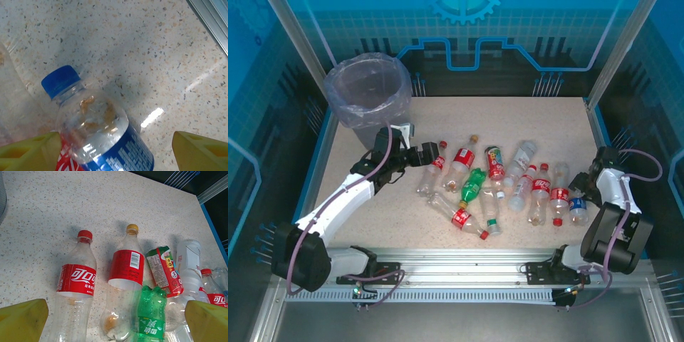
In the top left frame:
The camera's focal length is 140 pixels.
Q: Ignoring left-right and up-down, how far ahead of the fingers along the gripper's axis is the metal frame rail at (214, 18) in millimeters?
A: 84 mm.
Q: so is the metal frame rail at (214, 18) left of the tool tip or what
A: Nope.
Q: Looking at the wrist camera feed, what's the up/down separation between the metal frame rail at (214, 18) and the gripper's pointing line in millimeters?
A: 73 mm up.
